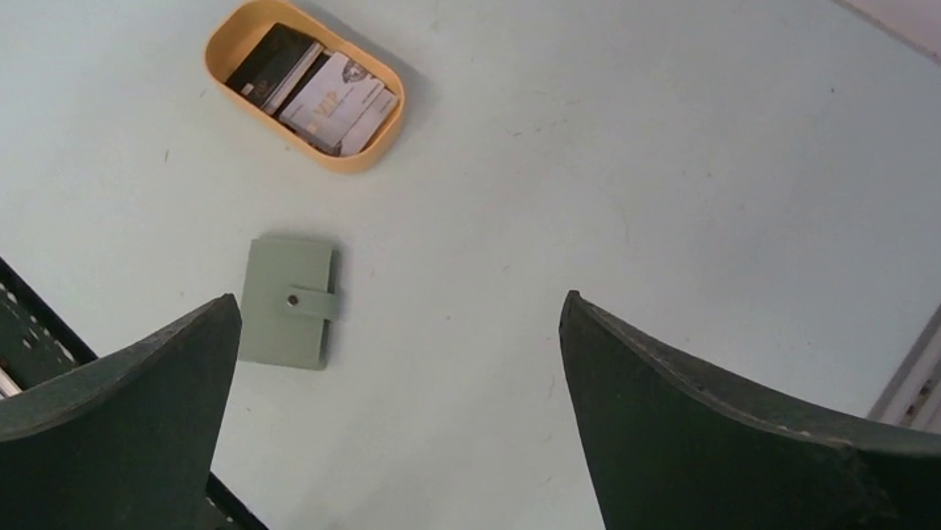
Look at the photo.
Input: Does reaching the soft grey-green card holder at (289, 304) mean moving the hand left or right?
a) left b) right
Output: a) left
